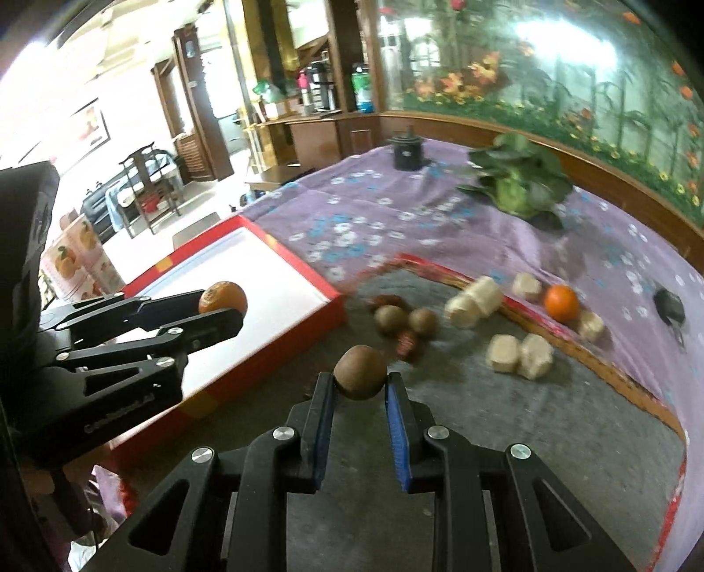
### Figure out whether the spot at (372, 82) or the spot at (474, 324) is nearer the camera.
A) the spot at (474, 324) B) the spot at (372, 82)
A)

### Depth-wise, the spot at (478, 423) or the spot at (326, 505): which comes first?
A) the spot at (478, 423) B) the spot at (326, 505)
B)

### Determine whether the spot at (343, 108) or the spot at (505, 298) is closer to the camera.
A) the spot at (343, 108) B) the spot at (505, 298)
B)

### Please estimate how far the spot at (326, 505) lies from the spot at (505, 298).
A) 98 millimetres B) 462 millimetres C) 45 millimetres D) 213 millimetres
D)

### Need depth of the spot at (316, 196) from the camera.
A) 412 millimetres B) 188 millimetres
A)

